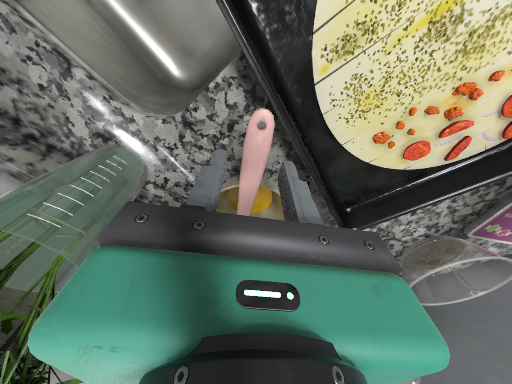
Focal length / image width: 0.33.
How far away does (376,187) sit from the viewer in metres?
0.267

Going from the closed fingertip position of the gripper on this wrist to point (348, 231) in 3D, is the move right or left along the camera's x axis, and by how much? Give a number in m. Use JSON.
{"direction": "right", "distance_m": 0.044}

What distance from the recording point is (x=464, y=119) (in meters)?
0.208

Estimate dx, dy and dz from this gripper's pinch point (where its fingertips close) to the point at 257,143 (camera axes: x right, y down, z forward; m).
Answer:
(0.003, -0.017, -0.008)

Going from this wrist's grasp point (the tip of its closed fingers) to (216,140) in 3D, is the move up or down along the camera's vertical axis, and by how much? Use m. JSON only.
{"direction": "up", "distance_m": 0.038}

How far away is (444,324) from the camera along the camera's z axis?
15.01 inches

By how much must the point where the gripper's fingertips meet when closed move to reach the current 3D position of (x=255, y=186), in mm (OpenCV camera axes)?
(2, 18, 19)

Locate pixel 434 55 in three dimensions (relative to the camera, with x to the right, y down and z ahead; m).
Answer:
(0.164, -0.125, 0.172)

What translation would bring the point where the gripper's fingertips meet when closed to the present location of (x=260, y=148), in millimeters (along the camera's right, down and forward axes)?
(6, -14, -5)

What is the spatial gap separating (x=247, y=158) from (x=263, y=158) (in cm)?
1.4

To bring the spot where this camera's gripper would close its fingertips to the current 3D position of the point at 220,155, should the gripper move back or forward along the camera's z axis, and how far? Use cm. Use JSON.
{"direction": "back", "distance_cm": 1.9}

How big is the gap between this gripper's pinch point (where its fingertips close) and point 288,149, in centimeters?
8.6

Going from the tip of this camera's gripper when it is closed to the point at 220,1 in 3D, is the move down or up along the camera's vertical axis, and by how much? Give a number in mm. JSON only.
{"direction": "up", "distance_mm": 107}

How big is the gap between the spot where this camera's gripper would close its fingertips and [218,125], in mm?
83

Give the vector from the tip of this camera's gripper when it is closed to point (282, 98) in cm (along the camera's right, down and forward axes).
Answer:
(2.7, -6.5, 1.3)

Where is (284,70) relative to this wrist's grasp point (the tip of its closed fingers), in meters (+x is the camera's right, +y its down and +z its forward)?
(0.030, -0.094, 0.017)

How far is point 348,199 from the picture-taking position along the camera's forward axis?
28.0 cm

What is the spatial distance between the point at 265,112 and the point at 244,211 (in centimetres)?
10.3

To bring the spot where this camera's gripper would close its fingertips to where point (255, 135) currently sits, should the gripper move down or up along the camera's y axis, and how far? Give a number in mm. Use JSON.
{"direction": "up", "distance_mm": 23}

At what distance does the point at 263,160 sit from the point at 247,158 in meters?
0.014
